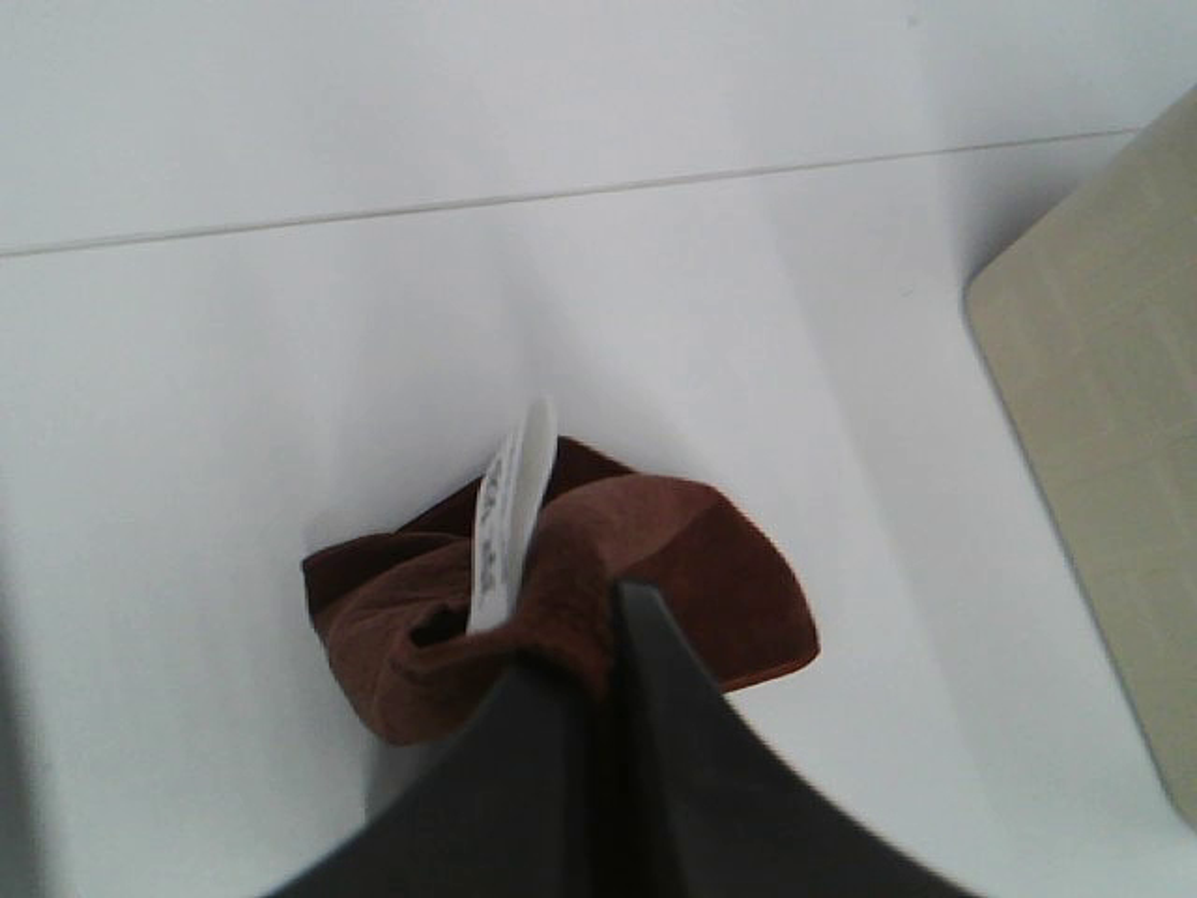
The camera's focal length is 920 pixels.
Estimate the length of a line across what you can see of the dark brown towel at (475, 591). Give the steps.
Actual span ~ 21.3 cm
Edge pixels: (312, 619), (770, 543)
Span in the image = sqrt((770 - 312)**2 + (619 - 543)**2) = 464 px
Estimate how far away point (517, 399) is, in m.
0.444
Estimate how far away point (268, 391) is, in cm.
41.5
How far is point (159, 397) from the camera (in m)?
0.403
